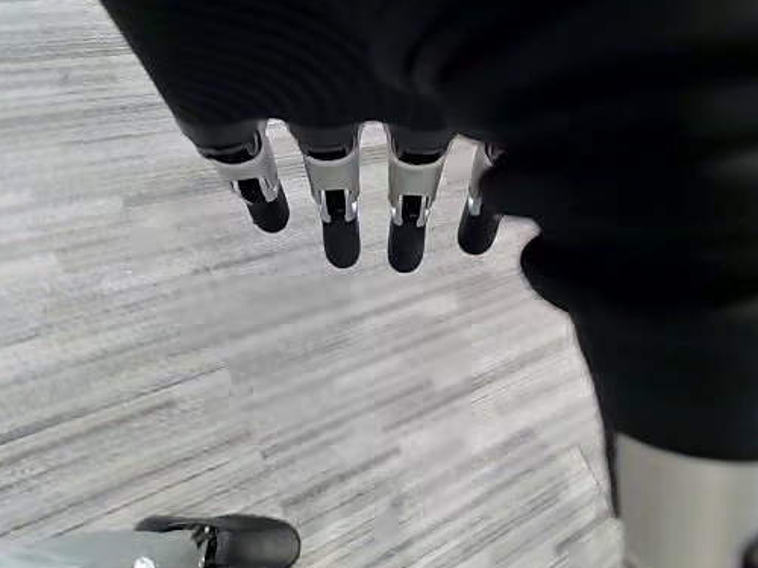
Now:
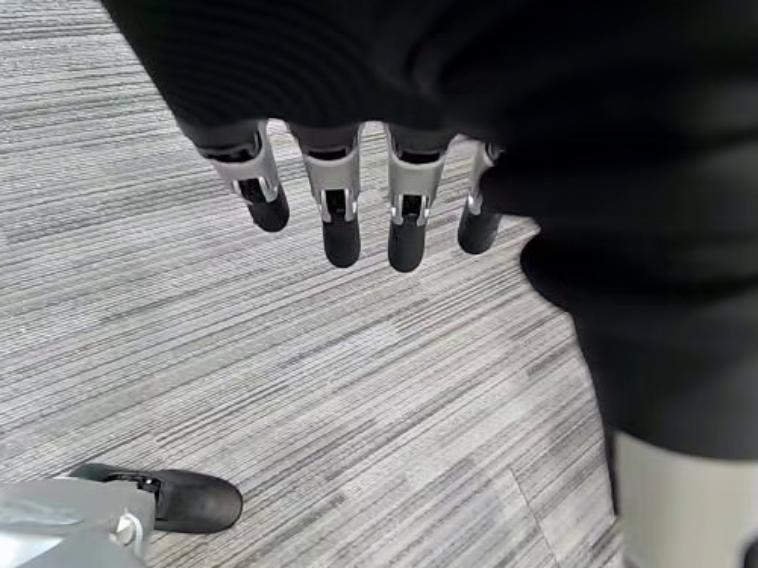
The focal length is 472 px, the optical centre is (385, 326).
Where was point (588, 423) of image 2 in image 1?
hidden
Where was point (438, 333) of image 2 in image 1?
[499, 305]
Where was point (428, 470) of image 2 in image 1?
[486, 435]
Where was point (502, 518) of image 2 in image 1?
[569, 495]
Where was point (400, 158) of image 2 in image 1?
on the gripper
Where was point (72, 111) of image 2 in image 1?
hidden
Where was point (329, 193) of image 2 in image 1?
on the gripper
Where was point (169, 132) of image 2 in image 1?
hidden
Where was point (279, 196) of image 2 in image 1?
on the gripper
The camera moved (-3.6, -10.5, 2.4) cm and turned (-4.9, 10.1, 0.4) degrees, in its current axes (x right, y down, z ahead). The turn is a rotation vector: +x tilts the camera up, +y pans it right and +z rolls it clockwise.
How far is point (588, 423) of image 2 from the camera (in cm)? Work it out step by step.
In image 1: hidden, so can't triangulate
Depth by eye ~ 82.7 cm
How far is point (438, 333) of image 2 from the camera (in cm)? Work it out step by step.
In image 1: (499, 305)
Lens distortion: small
Corrected for the turn = (499, 305) rotated by (4.9, -10.1, -0.4) degrees = (414, 265)
Shift in y = 265 - 333 = -68 px
Pixels from centre = 265 - 326 = -61 px
Depth = (focal length * move down - pixels from centre * move ahead) / shift = (472 * (-10.5) - (-61) * 2.4) / (-68) = (-4956 - (-146.4)) / (-68) = -4809.6 / (-68) = 70.7 cm
